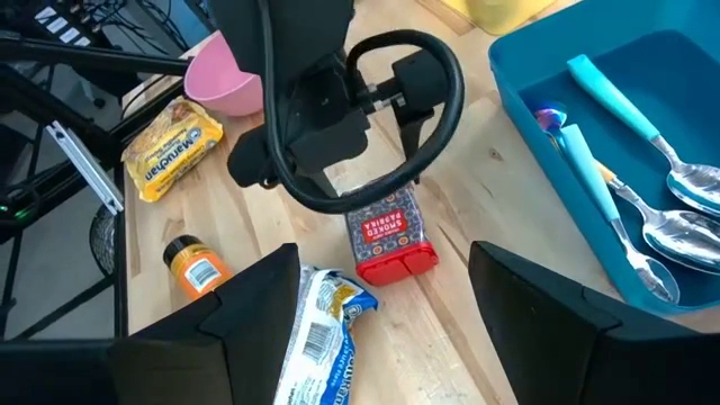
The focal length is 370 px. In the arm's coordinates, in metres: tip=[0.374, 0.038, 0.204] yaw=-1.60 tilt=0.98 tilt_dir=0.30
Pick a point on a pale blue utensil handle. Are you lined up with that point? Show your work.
Pale blue utensil handle: at (591, 79)
Spot straight below the gripper: (494, 359)
Error right in the image ~ 0.128 m
Error up in the image ~ 0.229 m
Image right, in the arm's axes = (cos(yaw), sin(yaw)) = (cos(-1.60), sin(-1.60)) = (-0.029, -1.000)
Image up, in the arm's axes = (-sin(yaw), cos(yaw)) = (1.000, -0.029)
Move = error right * image right + error up * image up = 0.128 * (-0.029, -1.000) + 0.229 * (1.000, -0.029) = (0.225, -0.135) m
Goal = tip + move = (0.374, 0.038) + (0.225, -0.135) = (0.599, -0.097) m
Length of the move = sqrt(0.225**2 + (-0.135)**2) = 0.262 m
Lined up (within 0.02 m)? 0.262 >= 0.02, so no
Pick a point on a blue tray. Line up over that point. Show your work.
Blue tray: at (648, 41)
Spot straight below the gripper: (494, 359)
Error right in the image ~ 0.188 m
Error up in the image ~ 0.269 m
Image right, in the arm's axes = (cos(yaw), sin(yaw)) = (cos(-1.60), sin(-1.60)) = (-0.029, -1.000)
Image up, in the arm's axes = (-sin(yaw), cos(yaw)) = (1.000, -0.029)
Move = error right * image right + error up * image up = 0.188 * (-0.029, -1.000) + 0.269 * (1.000, -0.029) = (0.264, -0.196) m
Goal = tip + move = (0.374, 0.038) + (0.264, -0.196) = (0.638, -0.158) m
Length of the move = sqrt(0.264**2 + (-0.196)**2) = 0.329 m
Lined up already (within 0.02 m)? 0.329 >= 0.02, so no
